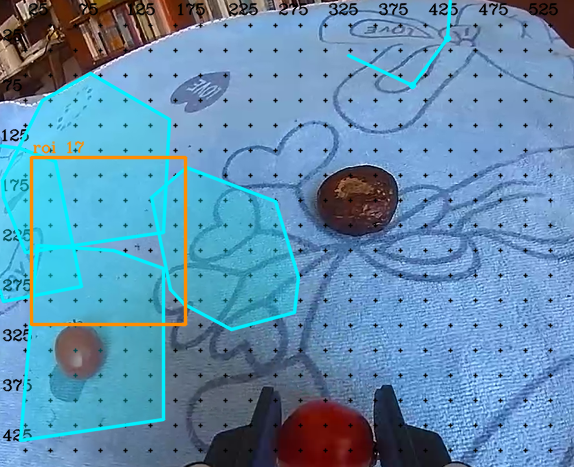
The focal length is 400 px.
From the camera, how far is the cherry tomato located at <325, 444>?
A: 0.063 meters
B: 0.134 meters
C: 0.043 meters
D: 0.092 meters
D
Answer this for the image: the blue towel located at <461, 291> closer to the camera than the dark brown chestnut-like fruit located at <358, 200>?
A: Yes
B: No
A
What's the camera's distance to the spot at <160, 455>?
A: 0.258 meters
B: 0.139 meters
B
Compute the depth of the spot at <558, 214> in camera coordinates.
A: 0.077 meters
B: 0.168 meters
B
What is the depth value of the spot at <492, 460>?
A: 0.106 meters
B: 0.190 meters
A
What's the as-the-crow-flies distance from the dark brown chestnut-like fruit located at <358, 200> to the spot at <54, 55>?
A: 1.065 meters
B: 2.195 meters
B
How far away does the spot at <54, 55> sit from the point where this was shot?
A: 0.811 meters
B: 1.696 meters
B
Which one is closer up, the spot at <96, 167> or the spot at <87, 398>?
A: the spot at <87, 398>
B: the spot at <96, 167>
A
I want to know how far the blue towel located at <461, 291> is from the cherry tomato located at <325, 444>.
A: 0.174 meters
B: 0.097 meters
B
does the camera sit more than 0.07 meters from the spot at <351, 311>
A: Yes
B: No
A
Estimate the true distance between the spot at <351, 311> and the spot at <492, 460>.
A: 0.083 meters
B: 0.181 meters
A
